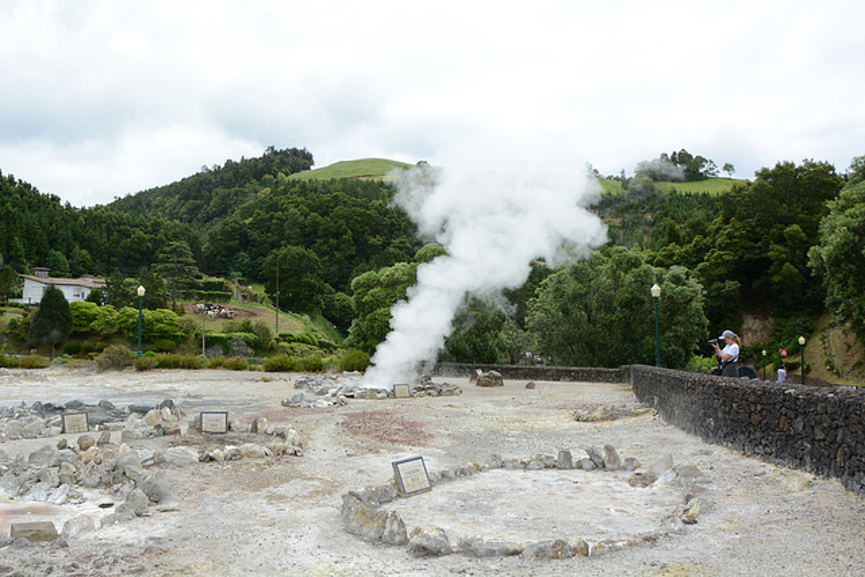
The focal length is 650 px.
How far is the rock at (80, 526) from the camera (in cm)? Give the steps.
Endpoints: (60, 532), (94, 520)
Physical span ~ 34.8 cm
Span in the image = sqrt((94 - 60)**2 + (532 - 520)**2) = 36 px
Distance from the camera = focal length * physical span / span in the image = 650 * 34.8 / 36 = 628.3 cm
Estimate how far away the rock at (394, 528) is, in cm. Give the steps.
Endpoints: (394, 511), (394, 545)
Physical span ~ 31.6 cm
Span in the image = 545 - 511 = 34 px
Distance from the camera = focal length * physical span / span in the image = 650 * 31.6 / 34 = 604.1 cm
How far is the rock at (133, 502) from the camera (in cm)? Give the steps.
Endpoints: (139, 489), (124, 512)
Physical span ~ 30.7 cm
Span in the image = sqrt((139 - 124)**2 + (512 - 489)**2) = 27 px
Distance from the camera = focal length * physical span / span in the image = 650 * 30.7 / 27 = 739.1 cm
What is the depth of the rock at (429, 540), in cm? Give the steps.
Endpoints: (407, 545), (451, 545)
Physical span ~ 37.9 cm
Span in the image = 451 - 407 = 44 px
Distance from the camera = focal length * physical span / span in the image = 650 * 37.9 / 44 = 559.9 cm
